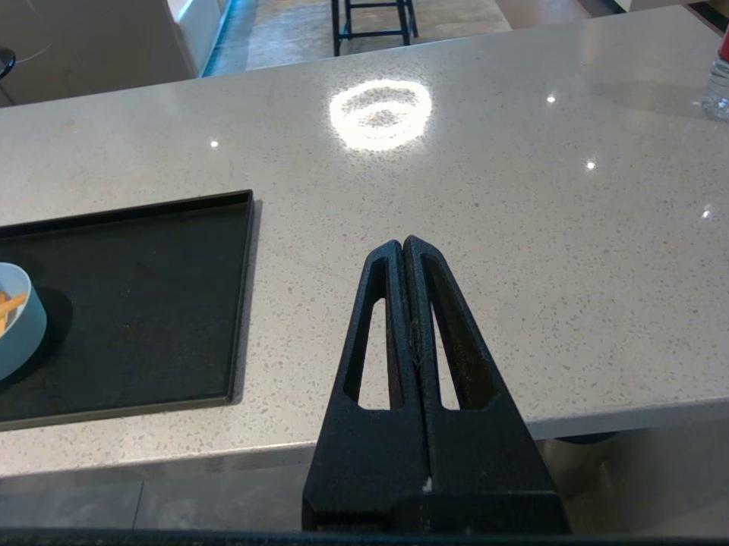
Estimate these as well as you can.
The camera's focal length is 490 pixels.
Which one's nearer, the surface at 146,173 or the surface at 3,387? The surface at 3,387.
The surface at 619,146 is how far from the camera? 20.4 inches.
Give me the depth of the surface at 171,386. 15.2 inches.
which is nearer, the surface at 392,167 or the surface at 263,102 The surface at 392,167.
7.3 inches: is the surface at 203,449 farther than that from the camera? True or false? True.
Judging from the image, how far is the surface at 146,173 from the surface at 263,102? 7.4 inches.
